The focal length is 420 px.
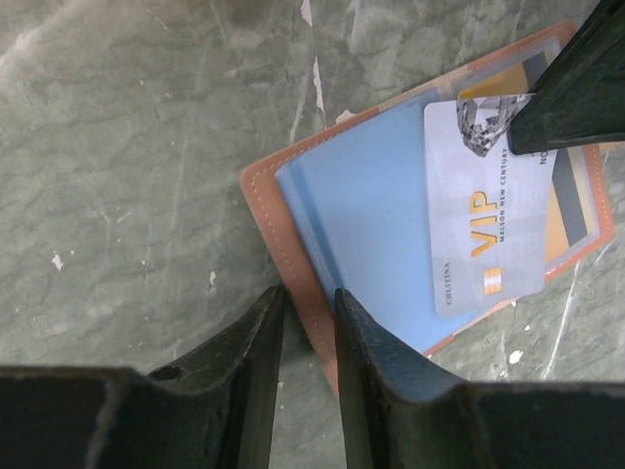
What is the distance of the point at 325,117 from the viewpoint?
0.150 meters

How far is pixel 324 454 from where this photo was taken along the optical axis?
0.172 m

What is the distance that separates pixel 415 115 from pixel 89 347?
0.455ft

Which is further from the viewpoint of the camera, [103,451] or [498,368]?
[498,368]

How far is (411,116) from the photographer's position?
15.6cm

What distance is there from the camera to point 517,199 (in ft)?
0.562

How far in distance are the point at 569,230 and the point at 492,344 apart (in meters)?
0.063

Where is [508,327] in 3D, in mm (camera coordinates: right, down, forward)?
(94, 44, 198)

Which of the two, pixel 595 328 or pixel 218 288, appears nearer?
pixel 218 288

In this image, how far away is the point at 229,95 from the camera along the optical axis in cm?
13.7

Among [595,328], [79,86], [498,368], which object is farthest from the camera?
[595,328]

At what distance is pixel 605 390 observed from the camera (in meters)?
0.033

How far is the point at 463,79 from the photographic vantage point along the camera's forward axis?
0.535 feet

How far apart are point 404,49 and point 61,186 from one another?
12.6 cm

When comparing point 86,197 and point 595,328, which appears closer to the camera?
point 86,197

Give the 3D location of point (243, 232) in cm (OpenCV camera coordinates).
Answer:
(-2.4, -0.1, 14.6)

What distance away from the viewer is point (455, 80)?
6.39 inches

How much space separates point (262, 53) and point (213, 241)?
6.4 centimetres

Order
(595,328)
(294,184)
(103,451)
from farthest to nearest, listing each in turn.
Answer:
1. (595,328)
2. (294,184)
3. (103,451)

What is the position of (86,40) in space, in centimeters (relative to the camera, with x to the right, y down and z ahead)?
(-6.5, -5.6, 12.1)

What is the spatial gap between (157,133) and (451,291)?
0.126 m

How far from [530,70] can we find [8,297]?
209mm

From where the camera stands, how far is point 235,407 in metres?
0.065
